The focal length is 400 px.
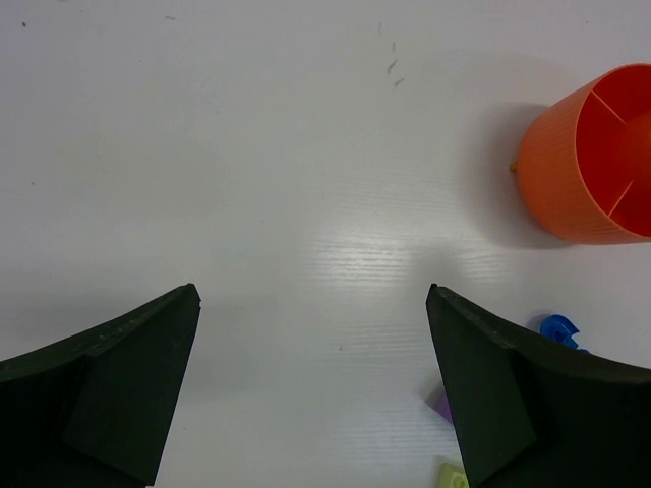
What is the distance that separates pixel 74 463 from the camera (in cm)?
7.8

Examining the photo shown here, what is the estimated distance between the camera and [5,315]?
1.027ft

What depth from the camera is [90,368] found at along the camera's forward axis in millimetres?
82

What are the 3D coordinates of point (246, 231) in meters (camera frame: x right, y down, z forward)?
(-0.073, -0.012, 0.352)

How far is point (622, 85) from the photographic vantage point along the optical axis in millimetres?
347

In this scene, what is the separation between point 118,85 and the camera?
1.125 ft

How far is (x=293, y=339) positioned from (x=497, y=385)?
0.277 meters

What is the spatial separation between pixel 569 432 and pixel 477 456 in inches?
1.80

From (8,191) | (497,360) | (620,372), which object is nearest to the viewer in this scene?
(620,372)

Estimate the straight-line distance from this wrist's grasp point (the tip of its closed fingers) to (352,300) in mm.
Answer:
219

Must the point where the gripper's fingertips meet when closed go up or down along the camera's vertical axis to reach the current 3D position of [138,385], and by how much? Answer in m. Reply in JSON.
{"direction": "down", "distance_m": 0.018}

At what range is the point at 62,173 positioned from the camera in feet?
1.080

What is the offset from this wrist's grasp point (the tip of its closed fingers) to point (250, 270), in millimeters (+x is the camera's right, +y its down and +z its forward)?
(-62, 5, 201)

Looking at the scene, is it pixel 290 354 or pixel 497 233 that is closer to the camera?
pixel 290 354

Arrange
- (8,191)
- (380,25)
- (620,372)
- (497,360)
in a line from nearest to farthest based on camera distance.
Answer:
(620,372)
(497,360)
(8,191)
(380,25)

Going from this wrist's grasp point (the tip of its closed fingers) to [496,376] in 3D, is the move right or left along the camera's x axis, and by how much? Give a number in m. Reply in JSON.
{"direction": "right", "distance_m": 0.044}

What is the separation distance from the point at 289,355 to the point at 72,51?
12.69 inches

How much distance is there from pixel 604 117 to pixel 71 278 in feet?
1.501

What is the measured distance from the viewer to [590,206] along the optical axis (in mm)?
313

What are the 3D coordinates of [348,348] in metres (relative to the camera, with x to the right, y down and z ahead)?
(0.017, 0.094, 0.360)

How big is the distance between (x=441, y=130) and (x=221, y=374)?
0.308 metres

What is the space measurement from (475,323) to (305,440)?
0.963ft

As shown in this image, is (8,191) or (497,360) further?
(8,191)

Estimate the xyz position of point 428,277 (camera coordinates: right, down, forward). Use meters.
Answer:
(0.095, 0.031, 0.379)

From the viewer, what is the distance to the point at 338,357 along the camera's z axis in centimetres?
35.8

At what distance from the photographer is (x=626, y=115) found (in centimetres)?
36.9

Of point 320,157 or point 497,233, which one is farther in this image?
point 497,233
